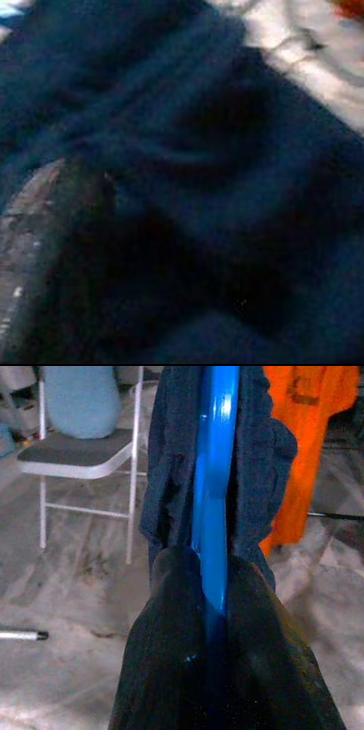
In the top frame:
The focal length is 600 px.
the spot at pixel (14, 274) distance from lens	6.7 cm.
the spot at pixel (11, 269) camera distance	6.8 cm.
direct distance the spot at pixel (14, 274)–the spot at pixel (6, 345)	0.9 cm.
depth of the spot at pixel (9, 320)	6.3 cm.
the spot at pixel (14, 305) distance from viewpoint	6.4 cm.
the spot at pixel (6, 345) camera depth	6.1 cm.
